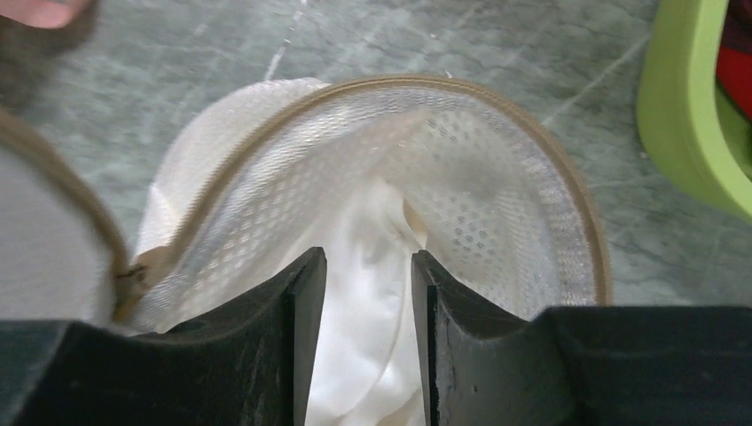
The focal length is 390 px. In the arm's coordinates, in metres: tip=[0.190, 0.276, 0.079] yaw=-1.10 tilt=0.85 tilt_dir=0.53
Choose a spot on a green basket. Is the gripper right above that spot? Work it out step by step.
Green basket: at (691, 116)
Spot straight below the gripper: (374, 251)
Offset right in the picture ≈ 0.116 m
Offset up in the picture ≈ 0.053 m
Picture right, in the arm's axes = (cos(yaw), sin(yaw)) = (cos(-1.10), sin(-1.10)) = (0.454, -0.891)
Picture up, in the arm's axes = (-sin(yaw), cos(yaw)) = (0.891, 0.454)
Move = offset right × picture right + offset up × picture up = 0.116 × (0.454, -0.891) + 0.053 × (0.891, 0.454) = (0.100, -0.079) m
New position = tip + move = (0.190, 0.276) + (0.100, -0.079) = (0.290, 0.197) m
Distance to move = √(0.100² + (-0.079)²) = 0.127 m
Lined up (within 0.02 m)? 0.127 ≥ 0.02, so no
